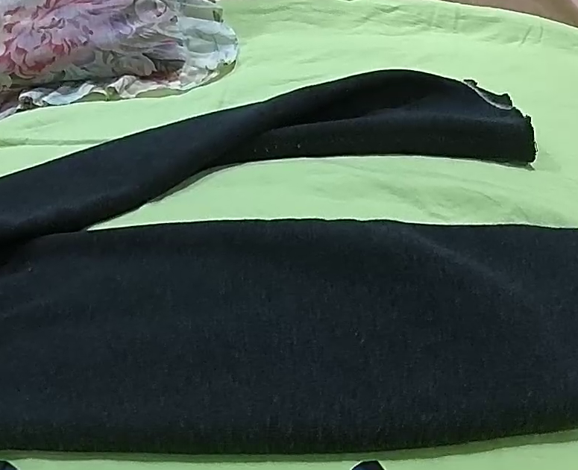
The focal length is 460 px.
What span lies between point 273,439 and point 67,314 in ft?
0.380

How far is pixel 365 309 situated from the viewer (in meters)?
0.171

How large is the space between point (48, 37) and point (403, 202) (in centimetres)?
39.9

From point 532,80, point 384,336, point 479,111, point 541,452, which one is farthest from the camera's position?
point 532,80

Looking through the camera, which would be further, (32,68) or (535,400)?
(32,68)

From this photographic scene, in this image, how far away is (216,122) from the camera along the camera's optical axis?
295 millimetres

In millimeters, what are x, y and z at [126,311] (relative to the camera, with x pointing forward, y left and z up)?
(186, 69, -32)

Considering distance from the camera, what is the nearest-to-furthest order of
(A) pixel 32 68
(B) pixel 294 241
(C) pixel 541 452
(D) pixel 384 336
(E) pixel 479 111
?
(C) pixel 541 452 < (D) pixel 384 336 < (B) pixel 294 241 < (E) pixel 479 111 < (A) pixel 32 68

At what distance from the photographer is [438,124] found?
279 millimetres

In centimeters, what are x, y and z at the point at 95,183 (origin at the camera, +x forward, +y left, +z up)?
(27.8, 12.2, 3.7)

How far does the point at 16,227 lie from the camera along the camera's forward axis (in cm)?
24.0

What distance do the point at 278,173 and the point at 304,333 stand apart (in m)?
0.130

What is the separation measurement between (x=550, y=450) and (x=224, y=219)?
0.177m

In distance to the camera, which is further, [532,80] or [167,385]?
[532,80]

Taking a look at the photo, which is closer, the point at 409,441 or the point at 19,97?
the point at 409,441

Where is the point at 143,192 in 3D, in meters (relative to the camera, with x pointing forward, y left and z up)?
(0.270, 0.086, 0.028)

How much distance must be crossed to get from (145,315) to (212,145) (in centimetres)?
13.5

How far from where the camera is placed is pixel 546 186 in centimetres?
25.4

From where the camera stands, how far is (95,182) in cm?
27.7

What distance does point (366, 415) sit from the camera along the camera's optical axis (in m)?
0.137

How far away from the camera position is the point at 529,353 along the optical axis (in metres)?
0.149

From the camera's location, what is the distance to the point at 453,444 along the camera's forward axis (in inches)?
5.17

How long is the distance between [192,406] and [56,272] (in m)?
0.121
